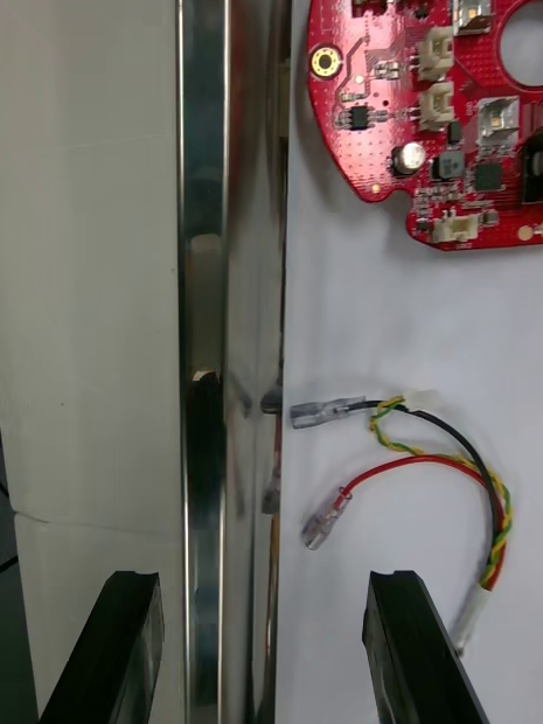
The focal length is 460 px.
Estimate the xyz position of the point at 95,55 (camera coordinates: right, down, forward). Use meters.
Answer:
(-0.050, -0.086, 0.128)

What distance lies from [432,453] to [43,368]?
128 mm

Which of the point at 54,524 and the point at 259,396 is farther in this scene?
the point at 54,524

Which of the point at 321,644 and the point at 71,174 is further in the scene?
the point at 321,644

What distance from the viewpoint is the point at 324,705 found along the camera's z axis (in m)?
0.163

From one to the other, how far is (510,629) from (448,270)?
11.6cm

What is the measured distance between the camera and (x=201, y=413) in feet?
0.369

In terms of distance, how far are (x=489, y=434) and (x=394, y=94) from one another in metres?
0.094

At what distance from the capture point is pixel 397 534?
145 mm

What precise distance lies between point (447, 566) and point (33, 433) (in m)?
0.146

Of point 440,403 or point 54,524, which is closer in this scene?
point 440,403

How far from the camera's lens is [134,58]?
126mm

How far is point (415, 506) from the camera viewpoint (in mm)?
142

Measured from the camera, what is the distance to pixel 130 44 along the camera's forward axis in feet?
0.412

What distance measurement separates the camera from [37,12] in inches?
4.99

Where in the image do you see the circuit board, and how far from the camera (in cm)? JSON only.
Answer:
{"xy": [438, 118], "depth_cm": 10.3}

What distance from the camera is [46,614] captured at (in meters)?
0.179

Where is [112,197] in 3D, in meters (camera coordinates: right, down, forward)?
(-0.047, -0.049, 0.136)
